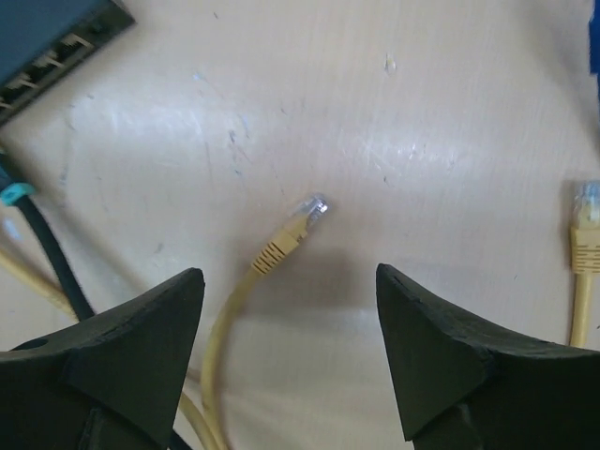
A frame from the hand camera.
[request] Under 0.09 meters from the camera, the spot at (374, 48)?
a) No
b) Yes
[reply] a
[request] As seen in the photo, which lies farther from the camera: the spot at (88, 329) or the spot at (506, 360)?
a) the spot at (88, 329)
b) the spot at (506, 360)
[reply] a
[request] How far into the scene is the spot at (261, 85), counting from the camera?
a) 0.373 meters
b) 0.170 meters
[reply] b
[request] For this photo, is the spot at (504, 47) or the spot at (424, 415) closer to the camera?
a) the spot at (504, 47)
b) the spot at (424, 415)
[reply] b
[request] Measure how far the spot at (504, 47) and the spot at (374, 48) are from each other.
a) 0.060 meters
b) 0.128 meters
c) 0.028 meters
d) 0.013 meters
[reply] a
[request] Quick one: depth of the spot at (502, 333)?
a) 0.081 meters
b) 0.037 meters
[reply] a
